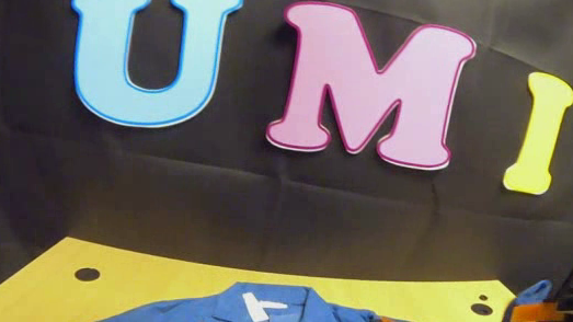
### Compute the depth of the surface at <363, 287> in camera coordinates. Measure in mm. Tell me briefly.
677 millimetres, roughly.

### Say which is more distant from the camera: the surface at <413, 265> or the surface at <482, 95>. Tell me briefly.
The surface at <413, 265>, I'd say.

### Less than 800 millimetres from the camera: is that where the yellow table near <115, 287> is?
yes

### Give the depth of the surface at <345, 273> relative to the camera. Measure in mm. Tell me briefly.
The surface at <345, 273> sits about 713 millimetres away.

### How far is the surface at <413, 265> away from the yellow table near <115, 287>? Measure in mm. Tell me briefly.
Estimated: 615 millimetres.

